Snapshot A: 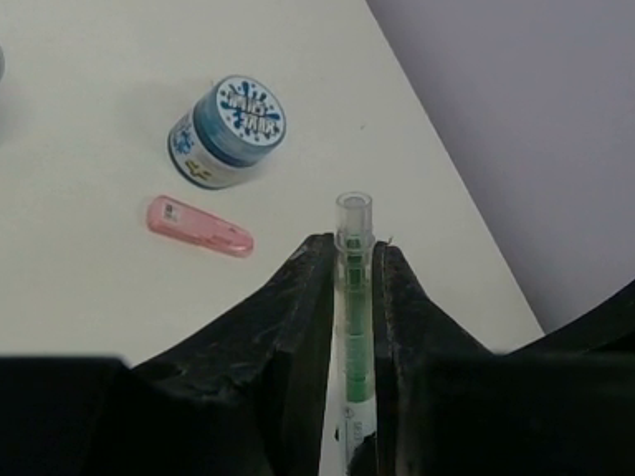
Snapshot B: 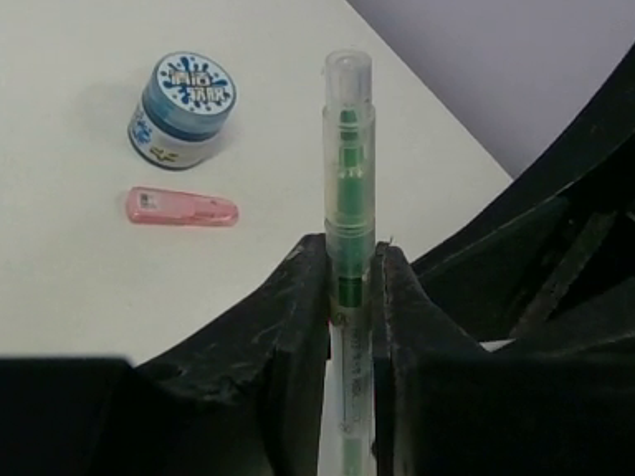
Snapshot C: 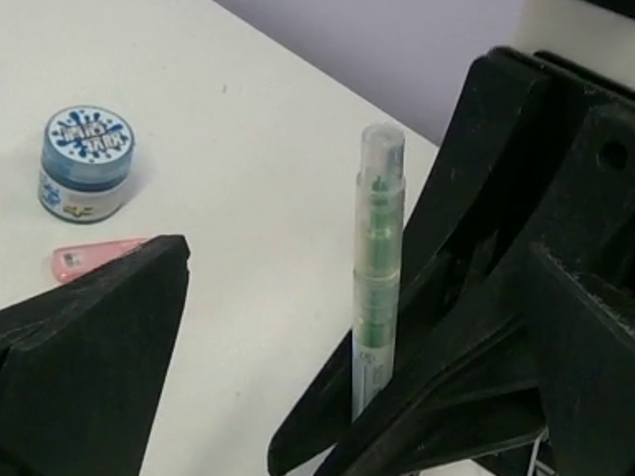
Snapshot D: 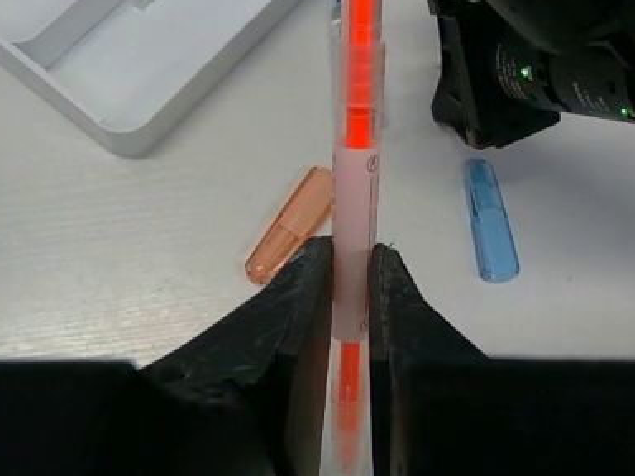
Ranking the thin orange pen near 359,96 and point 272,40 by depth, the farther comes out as point 272,40.
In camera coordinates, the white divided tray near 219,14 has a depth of 44.3cm.
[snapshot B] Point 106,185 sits 49.2cm from the camera.
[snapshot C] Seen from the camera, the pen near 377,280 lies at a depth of 13.5cm.
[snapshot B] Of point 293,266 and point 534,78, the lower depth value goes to point 293,266.
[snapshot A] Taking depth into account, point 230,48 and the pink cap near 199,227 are 20.1cm apart.
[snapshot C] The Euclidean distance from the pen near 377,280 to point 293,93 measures 61.7cm.
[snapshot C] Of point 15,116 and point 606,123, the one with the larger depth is point 15,116.
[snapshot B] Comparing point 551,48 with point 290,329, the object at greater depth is point 551,48.
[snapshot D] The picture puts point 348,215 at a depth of 14.0cm.
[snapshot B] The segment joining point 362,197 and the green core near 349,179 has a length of 0.5cm.
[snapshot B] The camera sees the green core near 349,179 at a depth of 12.3cm.
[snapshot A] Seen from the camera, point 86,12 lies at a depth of 51.3cm.
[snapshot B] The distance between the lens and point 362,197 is 12.6cm.
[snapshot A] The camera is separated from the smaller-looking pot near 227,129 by 46.4cm.
